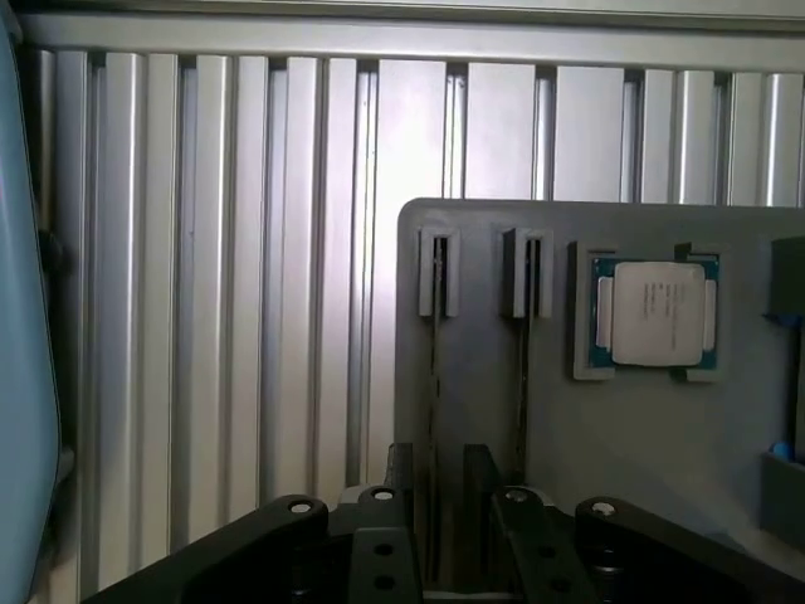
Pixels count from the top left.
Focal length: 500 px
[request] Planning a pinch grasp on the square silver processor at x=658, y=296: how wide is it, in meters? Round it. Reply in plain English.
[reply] Width-wise, the square silver processor at x=658, y=296 comes in at 0.04 meters.
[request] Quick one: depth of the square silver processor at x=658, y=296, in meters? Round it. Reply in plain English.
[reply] The distance between the lens and the square silver processor at x=658, y=296 is 0.20 meters.
